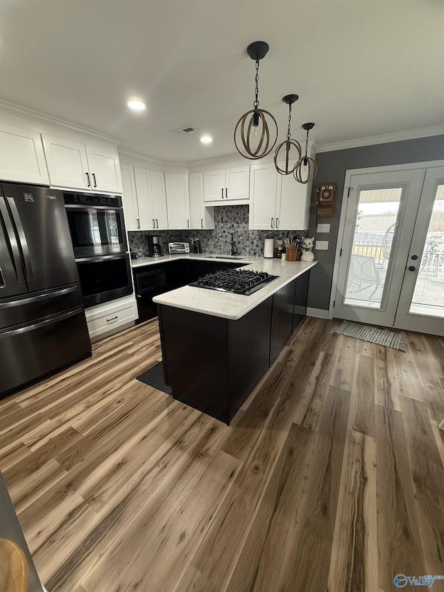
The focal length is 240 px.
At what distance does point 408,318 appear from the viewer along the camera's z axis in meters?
3.26

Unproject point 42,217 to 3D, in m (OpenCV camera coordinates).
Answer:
(-1.62, -0.71, 2.17)

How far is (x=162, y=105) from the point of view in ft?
6.93

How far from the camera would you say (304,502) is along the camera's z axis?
1.32m

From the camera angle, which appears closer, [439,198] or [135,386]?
[135,386]

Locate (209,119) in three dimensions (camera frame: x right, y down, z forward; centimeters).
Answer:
(-12, -178, 243)

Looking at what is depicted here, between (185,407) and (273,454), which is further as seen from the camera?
(185,407)

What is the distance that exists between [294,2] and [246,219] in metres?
2.98

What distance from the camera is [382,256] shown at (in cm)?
327

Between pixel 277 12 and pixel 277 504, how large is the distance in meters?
2.59

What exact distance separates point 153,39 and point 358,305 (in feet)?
11.9

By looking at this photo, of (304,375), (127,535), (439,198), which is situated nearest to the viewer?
(127,535)

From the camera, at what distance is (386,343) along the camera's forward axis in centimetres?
297

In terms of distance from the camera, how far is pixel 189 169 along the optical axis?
164 inches

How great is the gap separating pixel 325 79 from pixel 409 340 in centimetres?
301

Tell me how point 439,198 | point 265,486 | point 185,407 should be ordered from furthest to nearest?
point 439,198 → point 185,407 → point 265,486

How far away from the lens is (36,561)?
1092 millimetres

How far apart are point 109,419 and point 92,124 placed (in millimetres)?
2846

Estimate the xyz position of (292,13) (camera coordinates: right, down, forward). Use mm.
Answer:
(363, -1455, 1238)

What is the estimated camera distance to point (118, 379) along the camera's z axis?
92.8 inches

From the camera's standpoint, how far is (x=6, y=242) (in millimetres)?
1953

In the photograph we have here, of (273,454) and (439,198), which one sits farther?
(439,198)

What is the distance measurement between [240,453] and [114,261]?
101 inches
